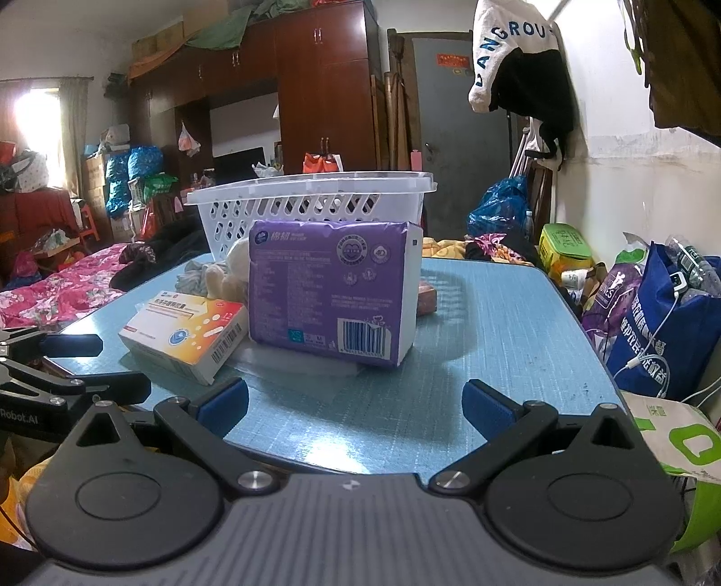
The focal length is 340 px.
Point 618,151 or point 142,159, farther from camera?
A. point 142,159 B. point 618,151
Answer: A.
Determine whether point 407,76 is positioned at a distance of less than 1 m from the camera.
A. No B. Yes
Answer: A.
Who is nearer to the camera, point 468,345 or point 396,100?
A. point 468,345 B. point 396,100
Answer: A.
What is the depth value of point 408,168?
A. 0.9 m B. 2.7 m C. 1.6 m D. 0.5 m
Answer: B.
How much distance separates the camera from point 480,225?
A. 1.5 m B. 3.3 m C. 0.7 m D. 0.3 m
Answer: A.
